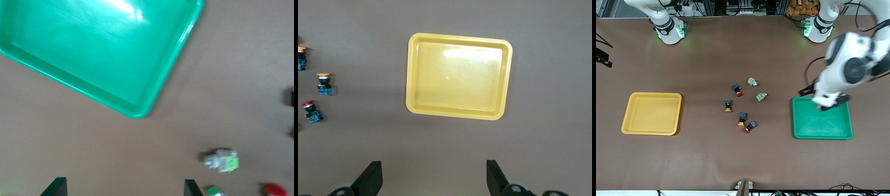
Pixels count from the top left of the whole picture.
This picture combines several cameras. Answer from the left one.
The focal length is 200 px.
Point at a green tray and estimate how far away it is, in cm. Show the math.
Position in the image: (142, 110)
Opposite edges: (2, 54), (179, 54)
Apparent size = 179 - 2 = 177 px
True size ≈ 34.5 cm
Distance from the camera = focal length * true size / apparent size = 200 * 34.5 / 177 = 39.0 cm
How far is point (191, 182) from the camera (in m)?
0.142
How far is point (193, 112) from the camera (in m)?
0.405
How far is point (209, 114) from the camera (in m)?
0.402
